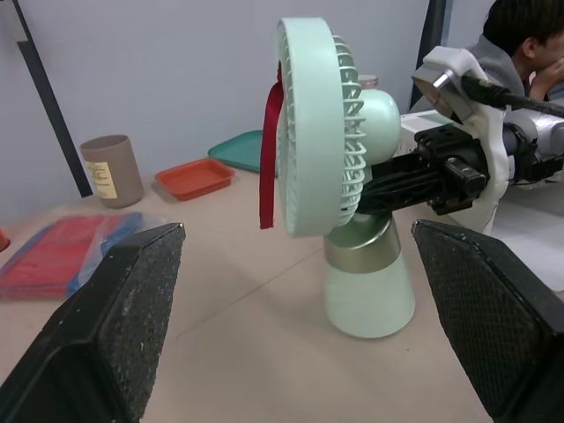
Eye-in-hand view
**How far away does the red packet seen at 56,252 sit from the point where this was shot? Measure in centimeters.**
I'd estimate 39.2 cm.

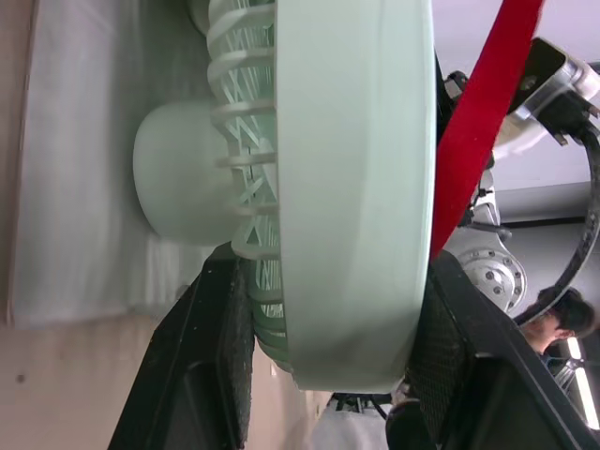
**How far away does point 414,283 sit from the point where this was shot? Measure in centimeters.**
I'd estimate 6.1 cm.

